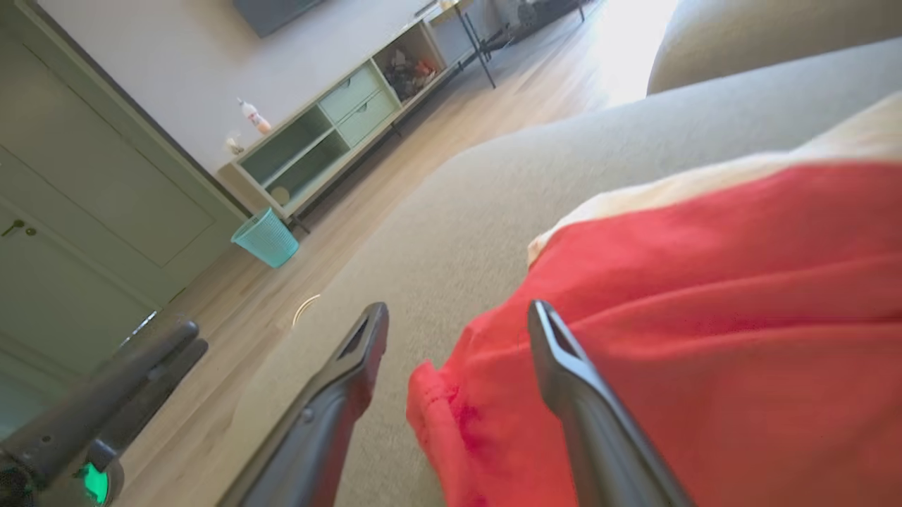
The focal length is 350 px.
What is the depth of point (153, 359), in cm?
16.0
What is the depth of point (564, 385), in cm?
7.7
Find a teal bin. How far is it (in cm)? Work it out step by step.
Position in the image: (266, 238)
Edges: (252, 253), (284, 225)
Size in pixels = √((284 − 252)² + (253 − 225)²) = 43 px
Actual size ≈ 22.2 cm
Depth = focal length × actual size ÷ size in pixels = 350 × 22.2 ÷ 43 = 180.7 cm
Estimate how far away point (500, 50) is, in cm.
271.0
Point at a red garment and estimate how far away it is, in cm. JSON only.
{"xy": [705, 316], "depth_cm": 8.7}
